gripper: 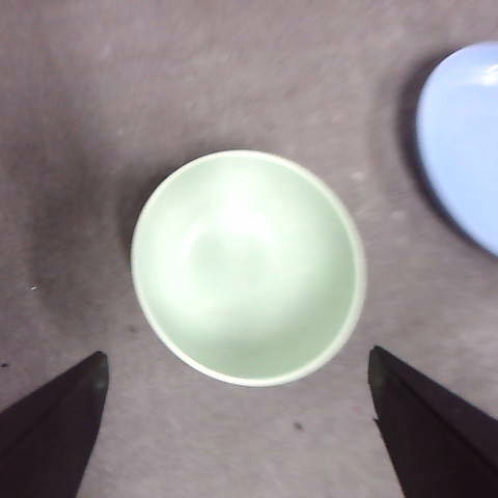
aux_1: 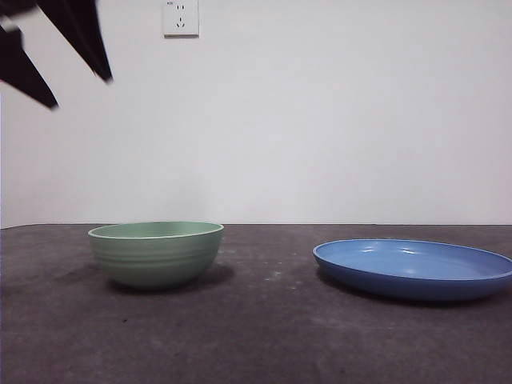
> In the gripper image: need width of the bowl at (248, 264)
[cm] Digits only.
13.9
